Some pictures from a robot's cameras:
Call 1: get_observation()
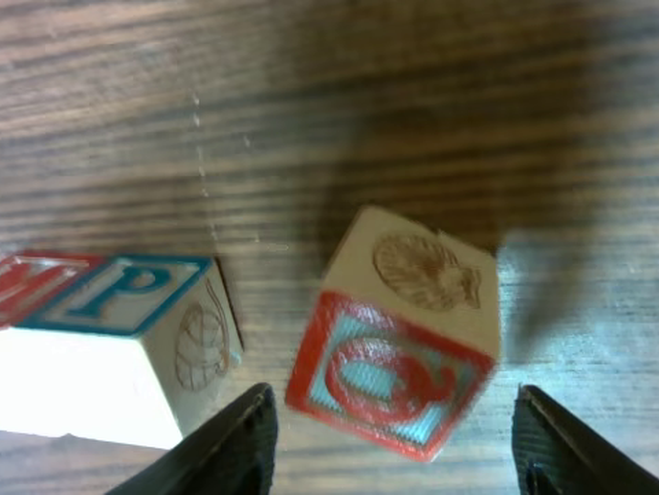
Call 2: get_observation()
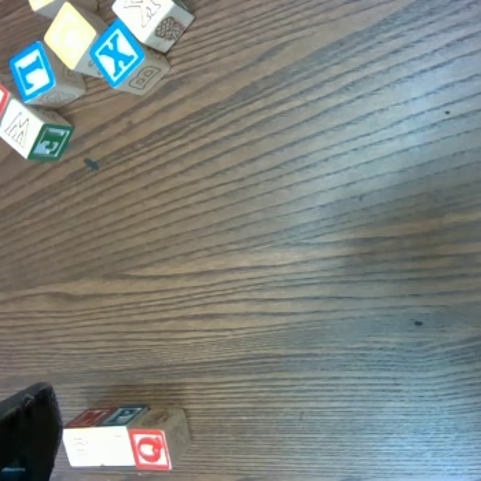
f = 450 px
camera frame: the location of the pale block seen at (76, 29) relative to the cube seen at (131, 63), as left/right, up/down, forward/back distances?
left by 3.6 centimeters; up by 2.5 centimeters; forward by 0.8 centimeters
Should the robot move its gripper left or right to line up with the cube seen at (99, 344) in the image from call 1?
left
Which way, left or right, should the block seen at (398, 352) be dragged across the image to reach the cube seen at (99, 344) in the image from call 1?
left
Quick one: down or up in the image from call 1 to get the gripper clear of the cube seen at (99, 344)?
down
